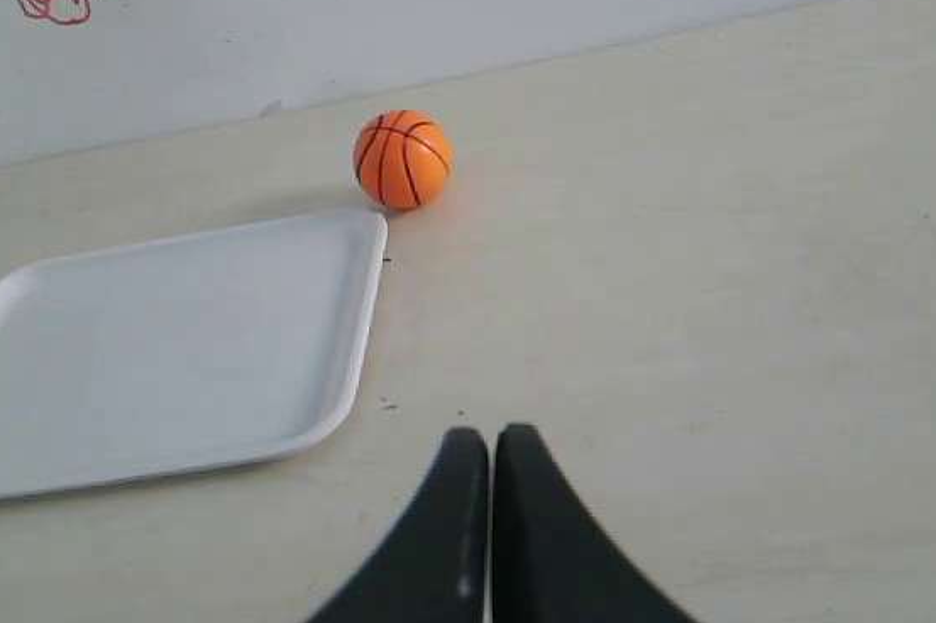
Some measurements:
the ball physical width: 0.06 m
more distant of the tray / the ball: the ball
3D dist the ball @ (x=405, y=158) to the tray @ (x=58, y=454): 0.24 m
